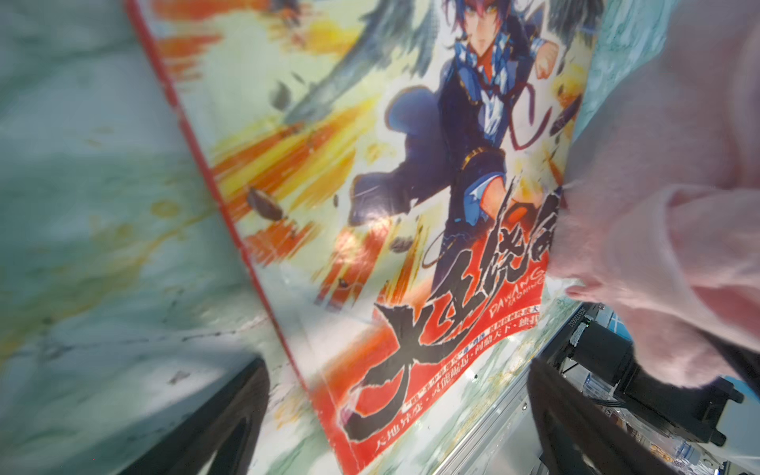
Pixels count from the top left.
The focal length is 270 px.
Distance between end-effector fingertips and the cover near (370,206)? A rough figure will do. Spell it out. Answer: Six centimetres.
